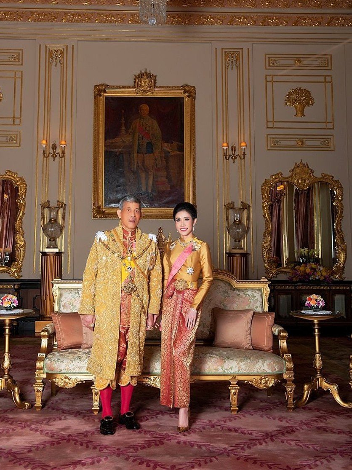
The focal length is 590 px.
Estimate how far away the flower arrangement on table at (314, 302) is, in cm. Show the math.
Edges: (305, 303), (325, 303)
Physical size ≈ 17.7 cm
Apparent size = 325 - 305 = 20 px
Distance = focal length × physical size / apparent size = 590 × 17.7 / 20 = 522.1 cm
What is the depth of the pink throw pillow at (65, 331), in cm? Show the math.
Edges: (67, 313), (67, 349)
Physical size ≈ 30.8 cm
Apparent size = 349 - 313 = 36 px
Distance = focal length × physical size / apparent size = 590 × 30.8 / 36 = 504.8 cm
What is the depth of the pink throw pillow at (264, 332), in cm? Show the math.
Edges: (263, 312), (261, 350)
Physical size ≈ 33.2 cm
Apparent size = √((263 - 261)² + (350 - 312)²) = 38 px
Distance = focal length × physical size / apparent size = 590 × 33.2 / 38 = 515.5 cm
